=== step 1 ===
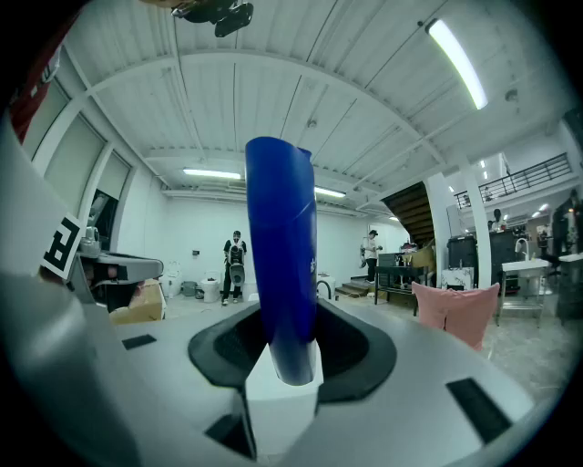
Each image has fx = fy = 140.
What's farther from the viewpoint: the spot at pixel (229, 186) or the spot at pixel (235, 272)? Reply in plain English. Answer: Farther: the spot at pixel (229, 186)
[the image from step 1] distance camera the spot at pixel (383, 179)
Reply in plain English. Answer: Looks like 2.91 meters.
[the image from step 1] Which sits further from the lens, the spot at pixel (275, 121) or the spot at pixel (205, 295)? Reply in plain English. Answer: It's the spot at pixel (205, 295).
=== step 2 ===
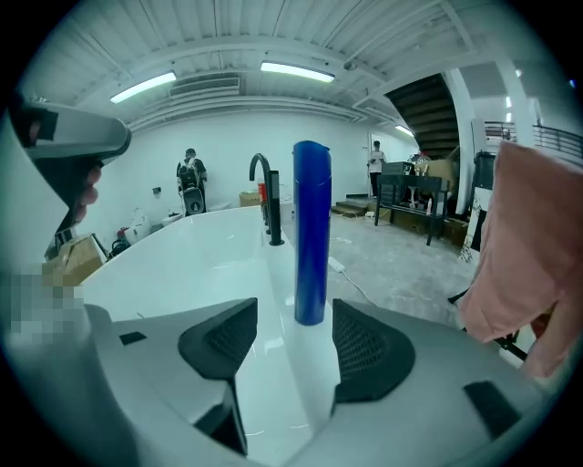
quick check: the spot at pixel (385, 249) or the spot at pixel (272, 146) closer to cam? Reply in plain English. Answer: Closer: the spot at pixel (385, 249)
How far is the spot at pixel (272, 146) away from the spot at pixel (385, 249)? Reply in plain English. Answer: About 2.98 meters, straight-line.
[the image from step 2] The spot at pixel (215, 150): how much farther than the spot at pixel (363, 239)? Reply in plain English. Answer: Close to 0.75 meters.
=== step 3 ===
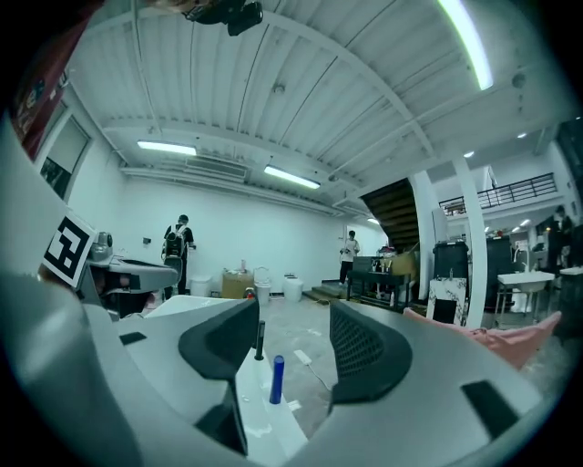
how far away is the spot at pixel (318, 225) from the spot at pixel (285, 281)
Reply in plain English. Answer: About 1.99 meters.
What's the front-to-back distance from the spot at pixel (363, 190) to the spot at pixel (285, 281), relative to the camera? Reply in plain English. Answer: That's about 0.45 meters.
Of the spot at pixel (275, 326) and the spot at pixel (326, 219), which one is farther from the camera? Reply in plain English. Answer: The spot at pixel (326, 219) is further.
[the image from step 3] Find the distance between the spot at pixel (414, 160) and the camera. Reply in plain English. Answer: Its depth is about 1.87 meters.
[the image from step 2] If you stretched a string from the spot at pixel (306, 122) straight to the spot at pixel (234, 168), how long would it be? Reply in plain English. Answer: Roughly 2.04 meters in a straight line.
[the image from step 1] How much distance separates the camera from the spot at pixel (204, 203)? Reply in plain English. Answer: Roughly 3.44 meters from the viewpoint.
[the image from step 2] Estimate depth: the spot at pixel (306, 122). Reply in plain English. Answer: Approximately 2.82 meters.
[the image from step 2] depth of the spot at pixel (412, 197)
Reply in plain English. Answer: Maybe 1.70 meters.
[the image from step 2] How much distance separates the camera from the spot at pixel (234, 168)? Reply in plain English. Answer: Looks like 2.70 meters.
